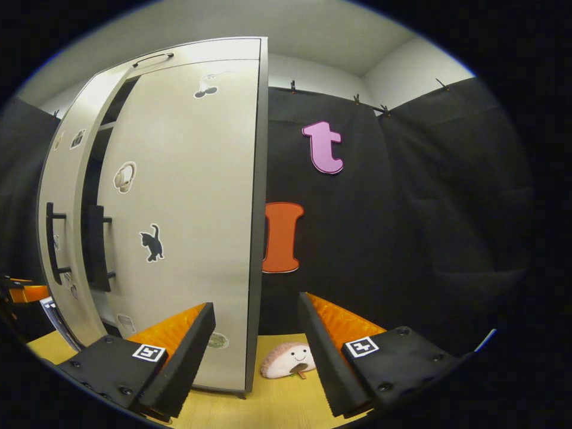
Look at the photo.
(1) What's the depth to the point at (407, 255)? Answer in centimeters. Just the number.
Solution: 72.9
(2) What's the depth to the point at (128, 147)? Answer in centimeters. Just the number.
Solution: 18.4
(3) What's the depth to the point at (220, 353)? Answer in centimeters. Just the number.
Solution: 21.3
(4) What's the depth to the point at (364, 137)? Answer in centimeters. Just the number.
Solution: 82.0
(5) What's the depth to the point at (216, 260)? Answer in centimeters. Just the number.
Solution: 21.4
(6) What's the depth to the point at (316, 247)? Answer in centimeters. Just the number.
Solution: 74.5
